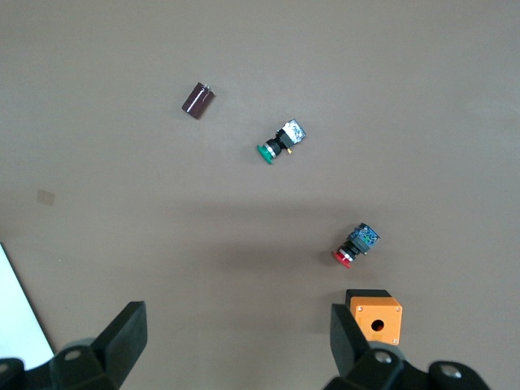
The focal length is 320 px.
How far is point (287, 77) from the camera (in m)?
0.519
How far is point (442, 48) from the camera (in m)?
0.514
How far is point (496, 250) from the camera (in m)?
0.564
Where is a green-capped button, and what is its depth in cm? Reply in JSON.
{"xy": [281, 143], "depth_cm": 51.2}
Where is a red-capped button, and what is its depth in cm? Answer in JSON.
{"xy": [355, 244], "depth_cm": 53.4}
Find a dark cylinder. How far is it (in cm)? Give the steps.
Pixel: (197, 101)
Opposite edges: (189, 114), (207, 87)
Span in pixels = sqrt((207 - 189)^2 + (114 - 87)^2) = 32 px
Actual span ≈ 5.1 cm
Depth = focal length * actual span / span in pixels = 320 * 5.1 / 32 = 51.0 cm
